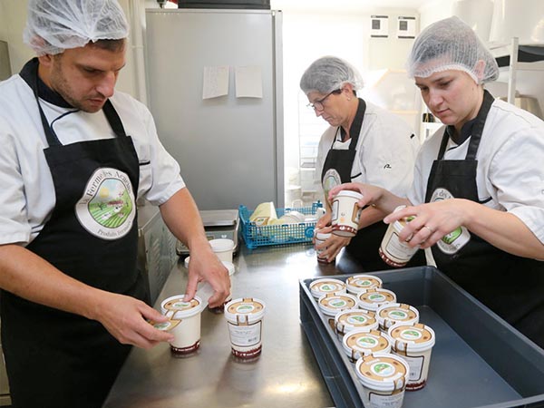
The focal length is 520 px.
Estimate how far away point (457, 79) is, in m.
1.284
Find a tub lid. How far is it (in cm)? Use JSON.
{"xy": [383, 372], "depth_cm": 97.1}
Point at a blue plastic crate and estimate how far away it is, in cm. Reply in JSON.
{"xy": [277, 230], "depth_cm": 173.0}
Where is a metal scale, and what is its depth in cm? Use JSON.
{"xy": [217, 228], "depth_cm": 171.0}
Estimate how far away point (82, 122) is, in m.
1.236
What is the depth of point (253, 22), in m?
2.220
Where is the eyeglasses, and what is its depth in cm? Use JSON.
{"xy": [320, 102], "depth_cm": 176.1}
